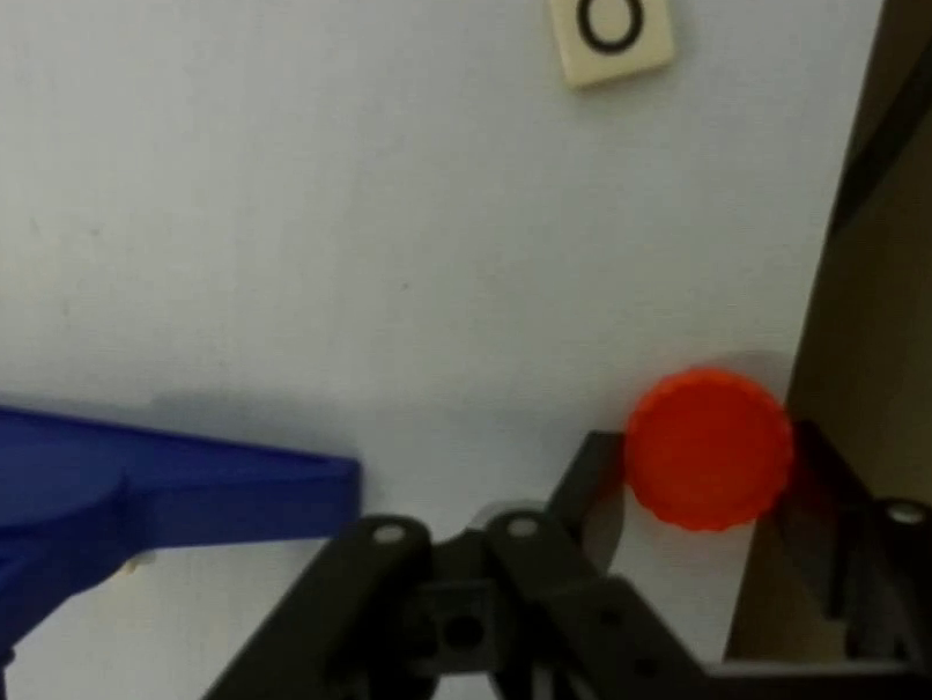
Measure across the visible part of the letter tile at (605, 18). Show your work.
True span ~ 1.9 cm
Edge pixels: (553, 32), (668, 2)
Span in the image = sqrt((668 - 553)**2 + (32 - 2)**2) = 119 px
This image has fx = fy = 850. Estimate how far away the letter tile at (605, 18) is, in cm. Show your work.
Depth = focal length * true span / span in the image = 850 * 1.9 / 119 = 13.6 cm
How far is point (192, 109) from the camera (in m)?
0.151
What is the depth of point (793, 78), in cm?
14.4
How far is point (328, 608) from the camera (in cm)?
10.4
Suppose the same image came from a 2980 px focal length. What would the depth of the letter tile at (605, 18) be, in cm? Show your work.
Depth = focal length * true span / span in the image = 2980 * 1.9 / 119 = 47.6 cm
